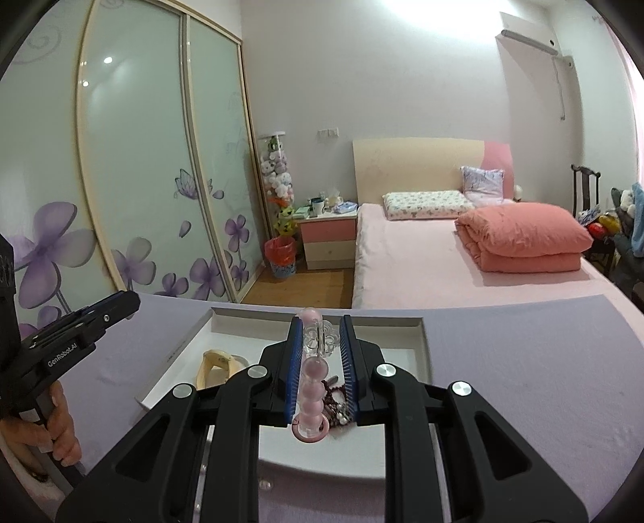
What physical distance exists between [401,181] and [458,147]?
62.3cm

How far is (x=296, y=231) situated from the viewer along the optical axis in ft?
7.046

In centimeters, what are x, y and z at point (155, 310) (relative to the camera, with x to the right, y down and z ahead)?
(-36.7, 10.9, 45.1)

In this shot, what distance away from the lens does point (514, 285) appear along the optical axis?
827 mm

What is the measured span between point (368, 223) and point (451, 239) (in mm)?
588

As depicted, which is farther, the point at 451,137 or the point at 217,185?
the point at 451,137

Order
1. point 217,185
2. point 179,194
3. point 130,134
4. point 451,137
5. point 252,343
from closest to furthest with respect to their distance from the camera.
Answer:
1. point 252,343
2. point 130,134
3. point 179,194
4. point 217,185
5. point 451,137

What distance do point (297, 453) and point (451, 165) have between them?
2197mm

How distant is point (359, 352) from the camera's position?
9.0 cm

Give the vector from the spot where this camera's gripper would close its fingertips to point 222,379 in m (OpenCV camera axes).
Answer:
(-0.130, 0.117, 0.149)

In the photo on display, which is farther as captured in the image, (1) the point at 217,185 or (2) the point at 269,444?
(1) the point at 217,185

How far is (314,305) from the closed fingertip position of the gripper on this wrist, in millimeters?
1560

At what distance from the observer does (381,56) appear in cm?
154.0

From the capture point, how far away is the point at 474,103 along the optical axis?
5.073 feet

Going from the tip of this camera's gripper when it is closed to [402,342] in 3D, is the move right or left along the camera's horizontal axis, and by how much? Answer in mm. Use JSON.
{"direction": "right", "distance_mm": 105}

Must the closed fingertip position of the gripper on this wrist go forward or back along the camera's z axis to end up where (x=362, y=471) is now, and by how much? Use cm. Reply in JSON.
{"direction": "forward", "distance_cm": 3.2}

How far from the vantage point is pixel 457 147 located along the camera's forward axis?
1.722 m

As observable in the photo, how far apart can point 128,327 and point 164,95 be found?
4.330 ft

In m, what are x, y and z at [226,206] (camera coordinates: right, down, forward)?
(-0.690, -0.401, 1.691)

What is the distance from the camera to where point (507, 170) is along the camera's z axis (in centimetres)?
165.3

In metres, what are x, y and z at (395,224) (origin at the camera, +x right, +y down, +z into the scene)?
(0.491, -0.248, 1.604)

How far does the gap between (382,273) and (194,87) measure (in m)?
1.631

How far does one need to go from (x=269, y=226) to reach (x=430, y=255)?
1.608m

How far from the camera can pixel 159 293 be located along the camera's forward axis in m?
1.064

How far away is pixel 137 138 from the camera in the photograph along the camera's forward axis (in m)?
0.860

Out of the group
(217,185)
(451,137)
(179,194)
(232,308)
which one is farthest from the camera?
(451,137)

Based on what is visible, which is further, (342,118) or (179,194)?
(342,118)
